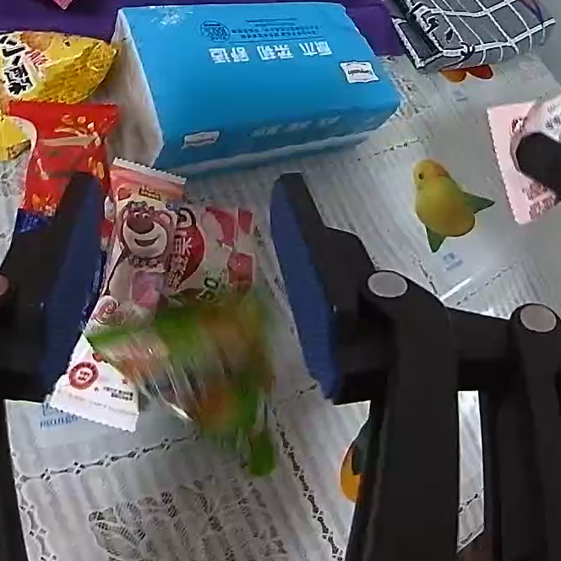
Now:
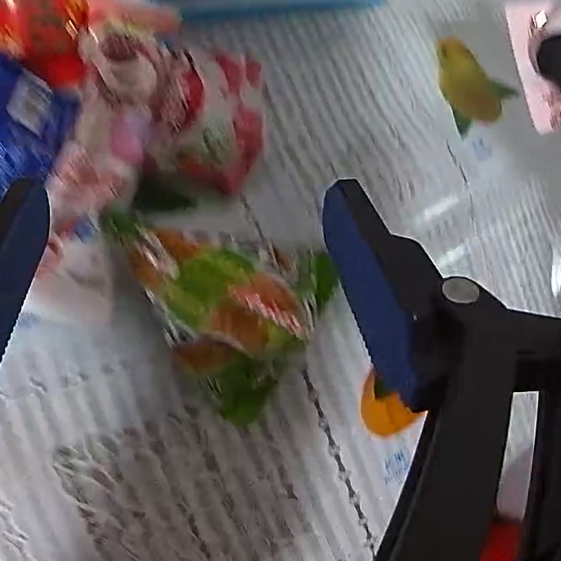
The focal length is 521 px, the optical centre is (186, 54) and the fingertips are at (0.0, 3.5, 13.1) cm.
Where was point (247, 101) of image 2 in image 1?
[240, 247]
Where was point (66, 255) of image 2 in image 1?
[101, 375]
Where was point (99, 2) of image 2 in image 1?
[118, 176]
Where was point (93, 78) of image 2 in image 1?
[117, 236]
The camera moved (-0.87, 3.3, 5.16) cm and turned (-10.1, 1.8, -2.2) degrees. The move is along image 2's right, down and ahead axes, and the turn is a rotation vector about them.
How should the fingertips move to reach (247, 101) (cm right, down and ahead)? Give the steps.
Match in image 1: (240, 247)
Lens distortion: too large to triangulate
Estimated depth: about 20.6 cm
Right of the camera = (x - centre x) * depth / focal length = (247 - 186) * 20.6 / 521 = 2.4 cm
Down from the camera = (y - centre y) * depth / focal length = (101 - 54) * 20.6 / 521 = 1.9 cm
From the fingertips = (right, down, depth) - fingertips = (2.4, 1.9, 20.6) - (0.0, 3.5, 13.1) = (2.4, -1.6, 7.5) cm
Is that point where the fingertips would close? no
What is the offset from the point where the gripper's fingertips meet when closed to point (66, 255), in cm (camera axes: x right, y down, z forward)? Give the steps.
Match in image 1: (101, 375)
Lens distortion: too large to triangulate
Estimated depth: about 14.4 cm
Right of the camera: about -3.6 cm
Down from the camera: about 6.0 cm
From the fingertips = (right, down, depth) - fingertips = (-3.6, 6.0, 14.4) - (0.0, 3.5, 13.1) = (-3.6, 2.5, 1.3) cm
Is that point where the fingertips would close? no
